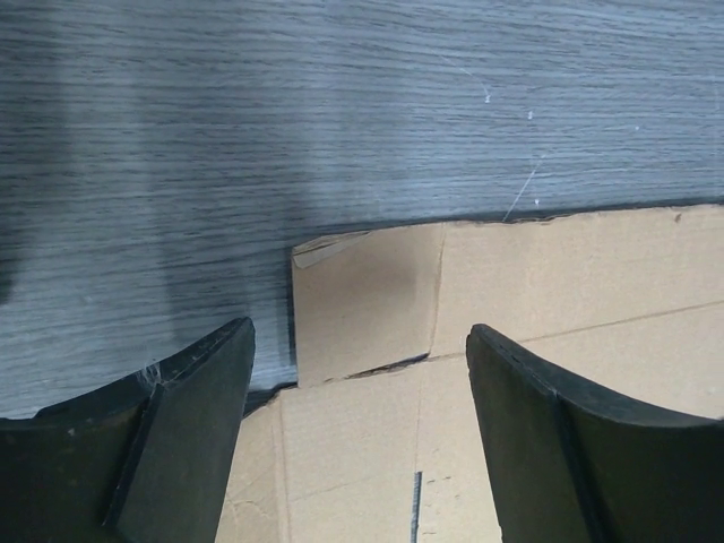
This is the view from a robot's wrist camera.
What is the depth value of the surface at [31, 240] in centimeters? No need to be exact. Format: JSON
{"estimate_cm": 12}
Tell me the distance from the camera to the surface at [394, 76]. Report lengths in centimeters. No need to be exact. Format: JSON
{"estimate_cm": 14}
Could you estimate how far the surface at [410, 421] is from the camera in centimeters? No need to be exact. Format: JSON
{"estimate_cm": 20}
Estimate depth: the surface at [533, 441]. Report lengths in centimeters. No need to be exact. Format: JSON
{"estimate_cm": 9}
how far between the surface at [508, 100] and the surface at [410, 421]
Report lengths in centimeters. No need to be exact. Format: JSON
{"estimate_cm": 14}
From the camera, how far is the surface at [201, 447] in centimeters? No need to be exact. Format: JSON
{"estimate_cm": 10}
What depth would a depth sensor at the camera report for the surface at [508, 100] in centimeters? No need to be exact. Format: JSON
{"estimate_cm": 16}
